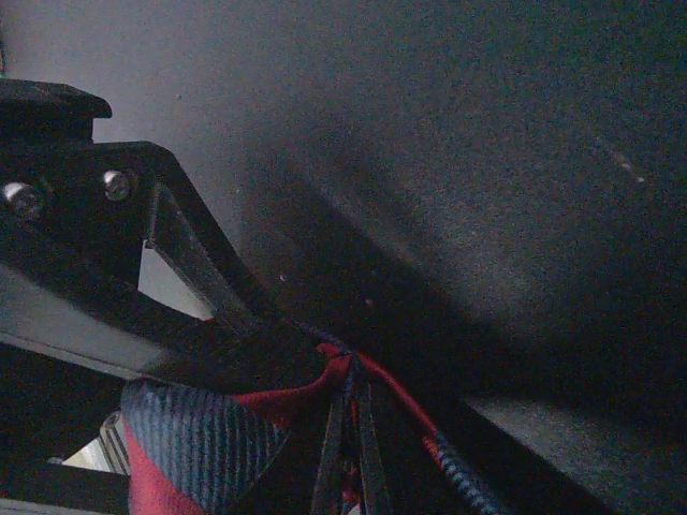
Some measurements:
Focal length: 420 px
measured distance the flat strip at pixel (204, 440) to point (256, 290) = 3.4 cm
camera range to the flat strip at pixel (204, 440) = 7.5 cm
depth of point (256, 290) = 9.7 cm
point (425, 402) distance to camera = 9.0 cm
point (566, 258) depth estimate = 6.5 cm
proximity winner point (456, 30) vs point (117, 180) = Point (456, 30)
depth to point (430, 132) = 7.8 cm
